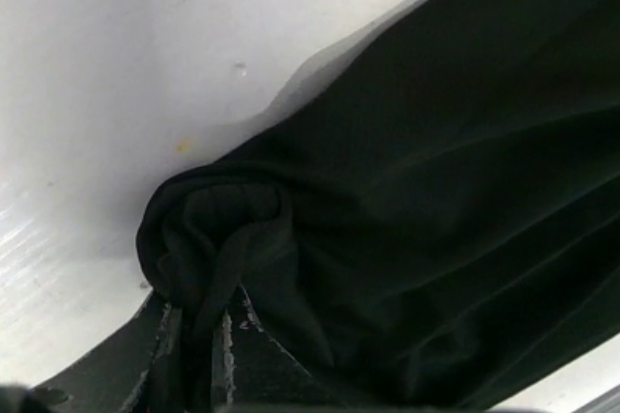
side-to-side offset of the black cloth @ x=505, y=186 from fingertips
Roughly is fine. 8 centimeters to the right.
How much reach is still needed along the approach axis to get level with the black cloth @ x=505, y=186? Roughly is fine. 4 centimeters.
